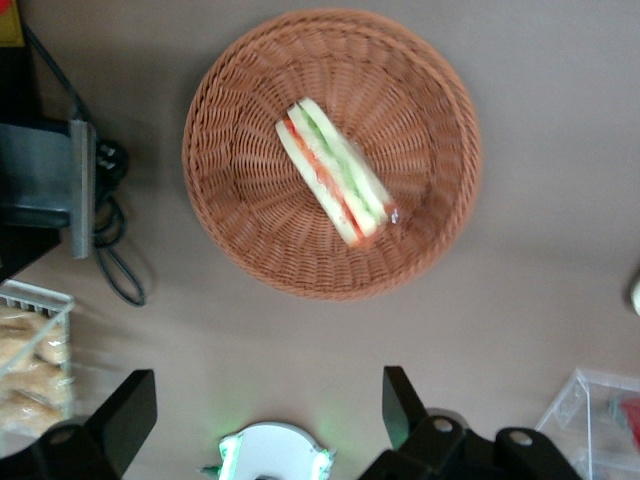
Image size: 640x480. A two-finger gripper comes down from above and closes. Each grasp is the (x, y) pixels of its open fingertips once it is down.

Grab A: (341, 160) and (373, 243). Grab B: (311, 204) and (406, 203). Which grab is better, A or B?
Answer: B

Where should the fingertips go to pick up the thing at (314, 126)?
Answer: [[306, 191], [396, 223]]

